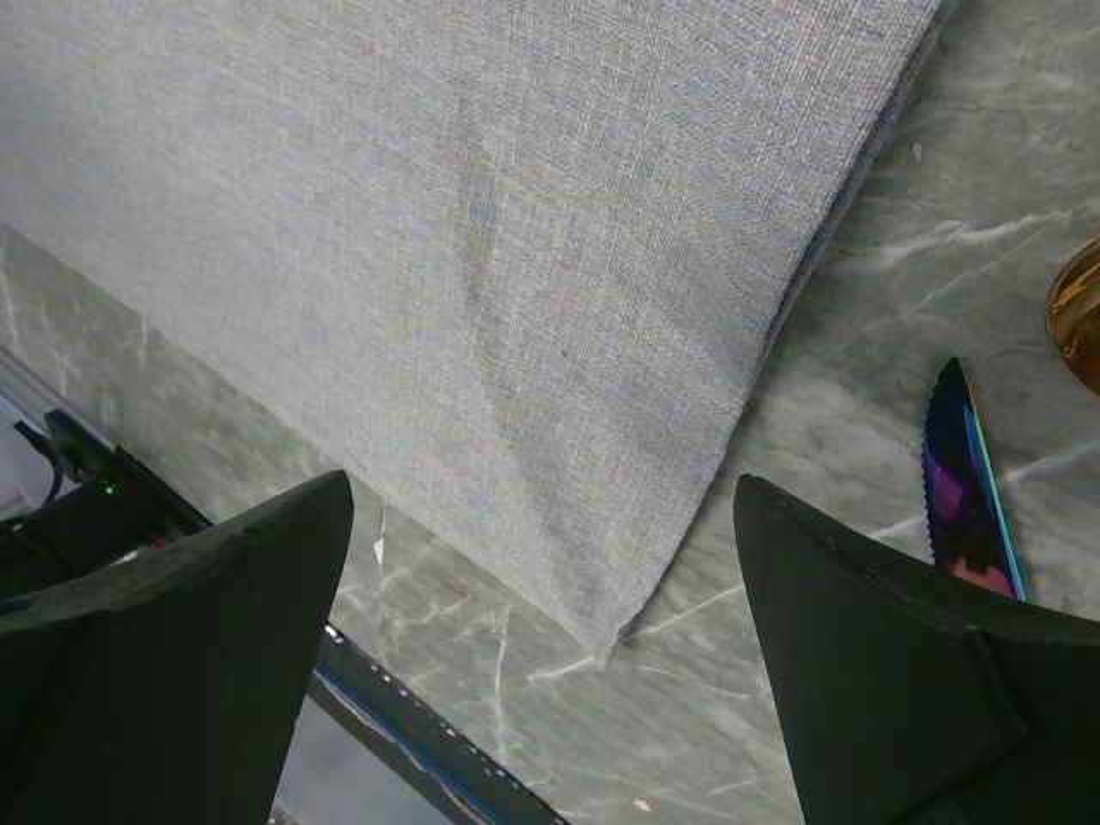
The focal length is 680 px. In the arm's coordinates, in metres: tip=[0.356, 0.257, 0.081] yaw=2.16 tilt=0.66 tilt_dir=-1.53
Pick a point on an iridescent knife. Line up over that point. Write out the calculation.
Iridescent knife: at (971, 545)
Where the gripper would land: (670, 374)
Error right in the picture ≈ 0.085 m
Error up in the picture ≈ -0.022 m
Picture right, in the arm's axes = (cos(yaw), sin(yaw)) = (cos(2.16), sin(2.16)) = (-0.556, 0.831)
Picture up, in the arm's axes = (-sin(yaw), cos(yaw)) = (-0.831, -0.556)
Move = error right × picture right + error up × picture up = 0.085 × (-0.556, 0.831) + (-0.022) × (-0.831, -0.556) = (-0.029, 0.083) m
Target = tip + move = (0.356, 0.257) + (-0.029, 0.083) = (0.327, 0.340) m
Distance to move = √((-0.029)² + 0.083²) = 0.088 m
Lined up before the move (within 0.02 m)? 0.088 ≥ 0.02, so no
